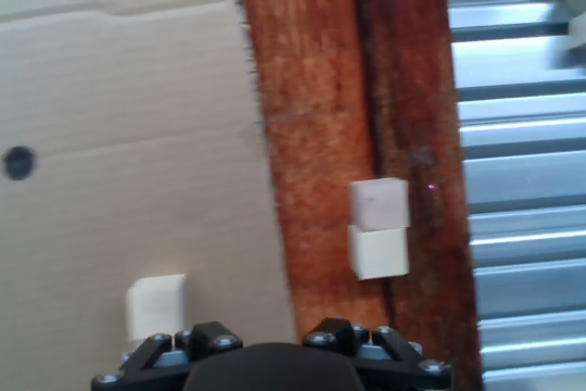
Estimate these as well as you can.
In the real world, how wide is the small pale block at x=378, y=248?
=> It measures about 3.3 cm.
From where this photo was taken, how far away is the cardboard sheet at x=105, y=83?
=> Its depth is about 27.2 cm.
